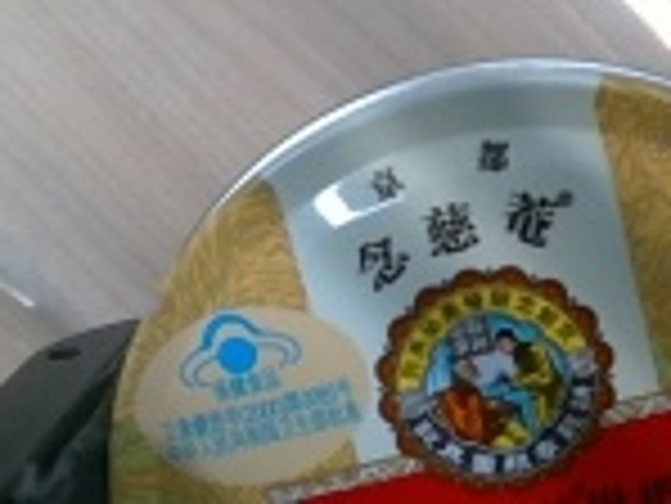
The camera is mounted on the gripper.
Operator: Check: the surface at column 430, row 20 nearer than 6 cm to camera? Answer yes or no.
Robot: no
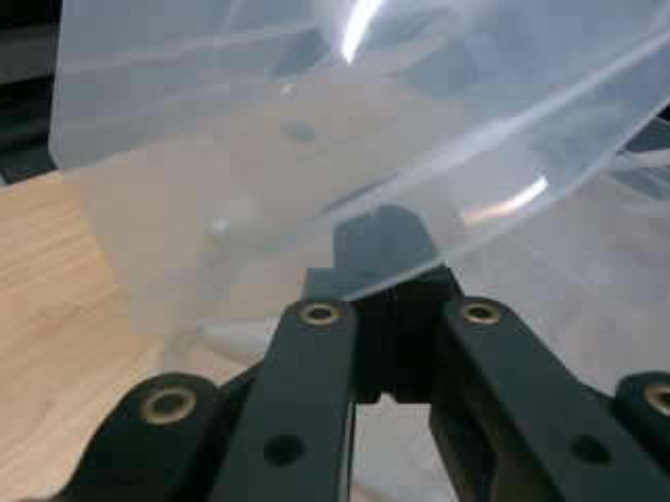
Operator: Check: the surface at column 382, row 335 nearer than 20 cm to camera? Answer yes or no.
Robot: yes
